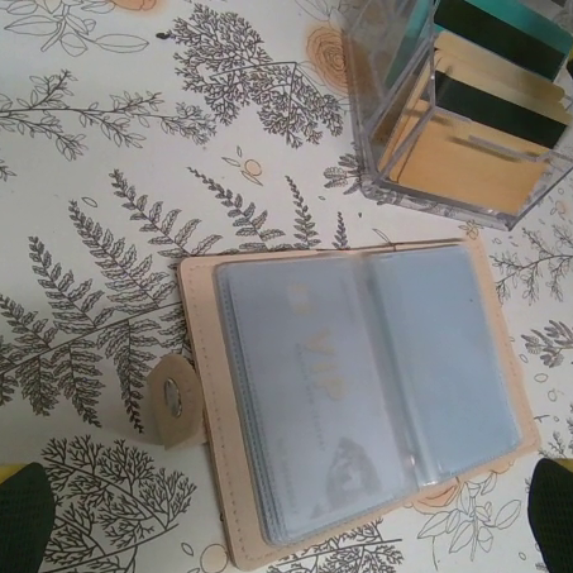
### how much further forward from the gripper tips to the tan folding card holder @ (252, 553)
1.4 in

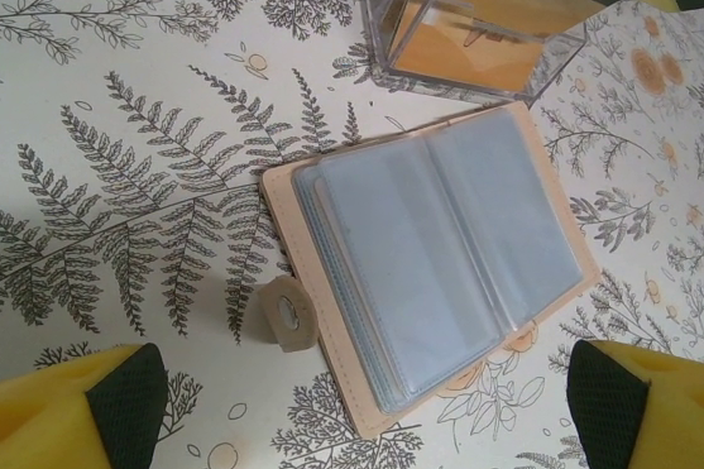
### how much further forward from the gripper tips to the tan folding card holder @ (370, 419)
2.1 in

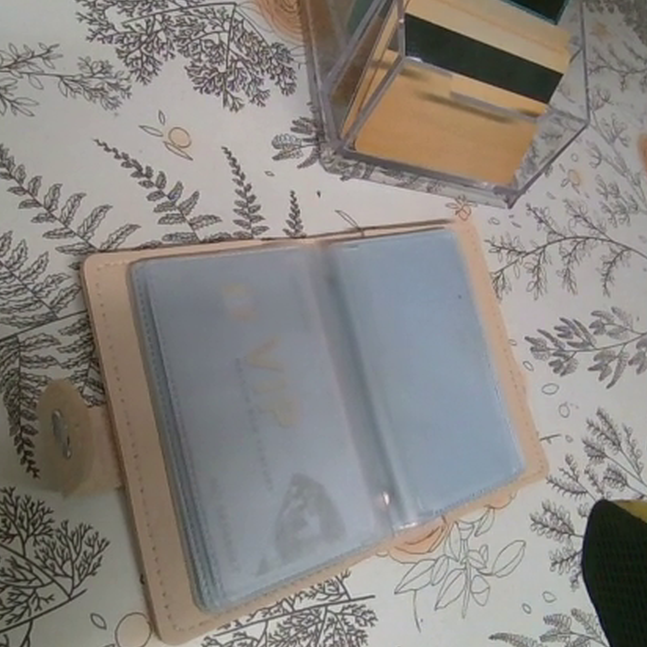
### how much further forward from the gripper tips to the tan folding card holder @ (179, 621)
1.4 in

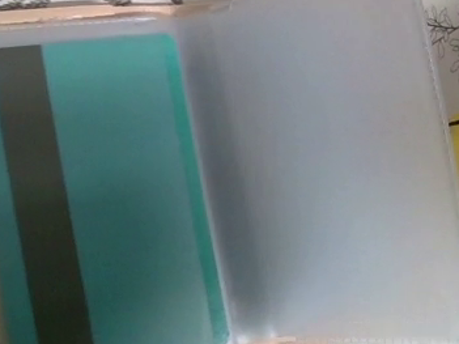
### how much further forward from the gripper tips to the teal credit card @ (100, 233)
1.4 in

